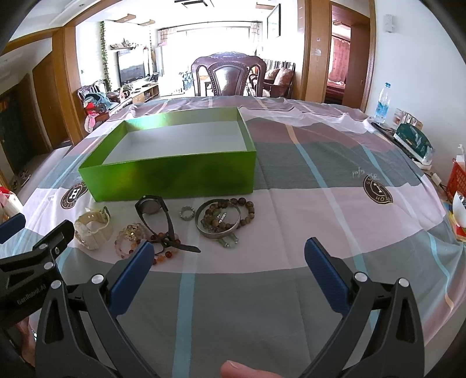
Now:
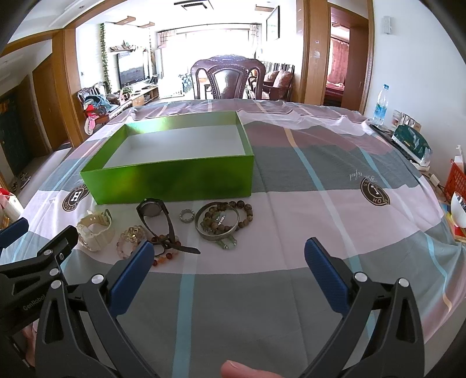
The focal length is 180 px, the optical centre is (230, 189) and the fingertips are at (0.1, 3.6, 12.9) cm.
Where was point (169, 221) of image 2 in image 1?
[168, 219]
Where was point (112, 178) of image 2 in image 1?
[111, 174]
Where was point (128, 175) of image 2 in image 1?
[127, 171]
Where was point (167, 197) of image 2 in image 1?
[166, 194]
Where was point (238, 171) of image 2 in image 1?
[240, 167]
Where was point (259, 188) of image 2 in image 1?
[261, 185]
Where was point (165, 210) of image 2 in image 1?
[164, 208]
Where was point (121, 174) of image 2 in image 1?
[120, 170]
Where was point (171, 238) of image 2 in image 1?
[171, 236]
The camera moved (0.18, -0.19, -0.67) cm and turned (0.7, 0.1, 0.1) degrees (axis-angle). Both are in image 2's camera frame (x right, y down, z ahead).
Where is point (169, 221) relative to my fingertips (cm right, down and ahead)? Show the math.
Same point in image 1: (168, 219)
Lens distortion: small
Corrected for the turn = (168, 219) rotated by (-0.7, -0.1, -0.1) degrees = (168, 221)
Parallax in x = 168 - 169 = -1 px, too small to triangulate
Depth by eye ≈ 22.7 cm
Right of the camera ≈ -8.1 cm
Down from the camera ≈ 4.3 cm
From the fingertips = (right, down, depth) - fingertips = (-8.1, 4.3, 22.7) - (0.1, 3.6, 12.9) = (-8.2, 0.7, 9.8) cm
Is that point where the fingertips would close? no
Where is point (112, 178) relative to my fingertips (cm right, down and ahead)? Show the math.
Same point in image 1: (111, 174)
Lens distortion: too large to triangulate
Depth by eye ≈ 22.7 cm
Right of the camera ≈ -17.7 cm
Down from the camera ≈ -1.6 cm
From the fingertips = (right, down, depth) - fingertips = (-17.7, -1.6, 22.7) - (0.1, 3.6, 12.9) = (-17.8, -5.2, 9.8) cm
Is that point where the fingertips would close? no
